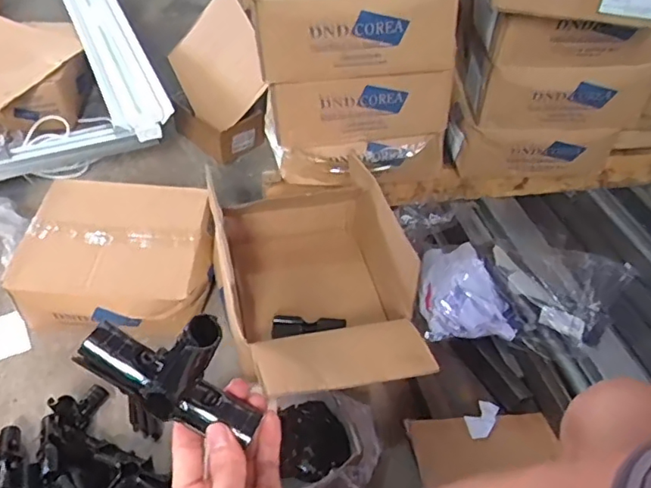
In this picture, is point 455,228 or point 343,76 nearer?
point 343,76

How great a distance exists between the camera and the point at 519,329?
984 mm

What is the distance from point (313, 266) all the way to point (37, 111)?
800 mm

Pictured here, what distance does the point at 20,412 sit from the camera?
90.7 centimetres

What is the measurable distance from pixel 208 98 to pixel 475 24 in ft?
2.252

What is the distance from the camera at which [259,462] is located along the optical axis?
393 millimetres

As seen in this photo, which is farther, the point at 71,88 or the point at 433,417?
the point at 71,88

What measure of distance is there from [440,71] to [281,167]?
0.341 meters

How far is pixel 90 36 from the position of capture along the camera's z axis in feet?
4.423

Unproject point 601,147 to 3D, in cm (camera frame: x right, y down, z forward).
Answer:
(58.1, -20.3, 117.5)

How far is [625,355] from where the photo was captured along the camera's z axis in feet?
3.138

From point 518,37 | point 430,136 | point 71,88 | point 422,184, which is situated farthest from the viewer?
point 71,88

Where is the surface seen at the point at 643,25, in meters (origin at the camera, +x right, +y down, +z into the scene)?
(0.468, -0.322, 0.822)

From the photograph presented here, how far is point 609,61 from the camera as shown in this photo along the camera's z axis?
94.6 cm

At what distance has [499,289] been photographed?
96.8cm

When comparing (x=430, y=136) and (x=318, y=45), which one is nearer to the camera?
(x=318, y=45)

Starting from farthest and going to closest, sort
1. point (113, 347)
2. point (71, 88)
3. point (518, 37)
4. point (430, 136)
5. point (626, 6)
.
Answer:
point (71, 88) > point (430, 136) > point (518, 37) > point (626, 6) > point (113, 347)

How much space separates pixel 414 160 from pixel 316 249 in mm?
256

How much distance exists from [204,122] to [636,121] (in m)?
0.964

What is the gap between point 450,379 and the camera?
1012mm

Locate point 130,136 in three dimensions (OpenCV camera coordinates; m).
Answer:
(-0.417, -0.231, 1.193)

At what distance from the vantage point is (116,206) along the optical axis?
1.070 meters

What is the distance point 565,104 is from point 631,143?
31.6 centimetres
